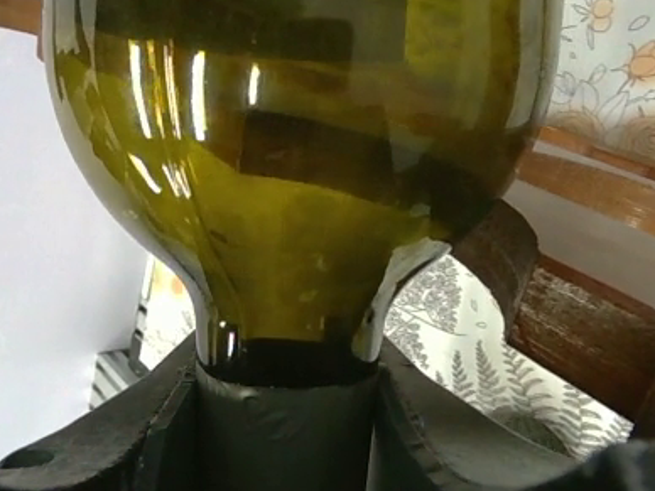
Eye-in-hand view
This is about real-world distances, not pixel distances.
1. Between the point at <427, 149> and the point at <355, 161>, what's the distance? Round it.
0.01 metres
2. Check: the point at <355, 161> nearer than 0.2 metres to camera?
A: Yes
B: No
A
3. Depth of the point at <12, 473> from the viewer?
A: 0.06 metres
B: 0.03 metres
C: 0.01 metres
A
